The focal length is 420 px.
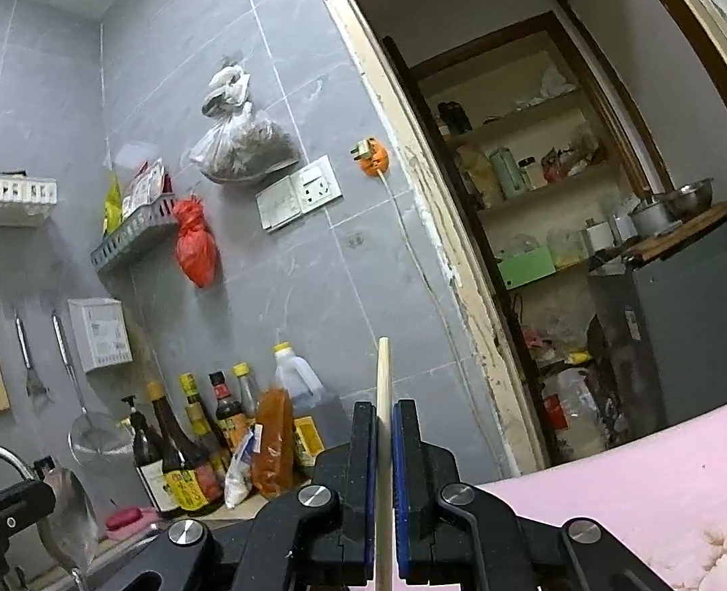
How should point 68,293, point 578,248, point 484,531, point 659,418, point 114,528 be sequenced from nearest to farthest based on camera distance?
point 484,531
point 114,528
point 68,293
point 659,418
point 578,248

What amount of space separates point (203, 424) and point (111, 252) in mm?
455

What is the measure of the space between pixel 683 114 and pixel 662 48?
0.239 meters

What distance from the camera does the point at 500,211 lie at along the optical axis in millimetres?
1914

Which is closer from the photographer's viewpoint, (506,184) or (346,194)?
(346,194)

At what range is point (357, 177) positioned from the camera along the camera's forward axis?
0.724 meters

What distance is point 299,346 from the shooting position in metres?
0.789

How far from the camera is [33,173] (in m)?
0.753

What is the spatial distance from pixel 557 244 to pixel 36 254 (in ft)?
6.495

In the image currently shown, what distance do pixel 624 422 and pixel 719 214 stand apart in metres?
0.909

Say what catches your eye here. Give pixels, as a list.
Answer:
- pale wooden chopstick (383, 534)

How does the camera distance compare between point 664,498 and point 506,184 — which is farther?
point 506,184

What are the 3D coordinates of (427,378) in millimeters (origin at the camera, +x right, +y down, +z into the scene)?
(111, 144, 702)

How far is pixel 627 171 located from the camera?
5.134 feet

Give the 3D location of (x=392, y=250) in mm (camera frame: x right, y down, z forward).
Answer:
(50, -77, 712)

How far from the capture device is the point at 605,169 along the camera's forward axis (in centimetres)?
169.4

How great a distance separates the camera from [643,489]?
282mm

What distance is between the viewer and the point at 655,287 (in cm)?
83.7
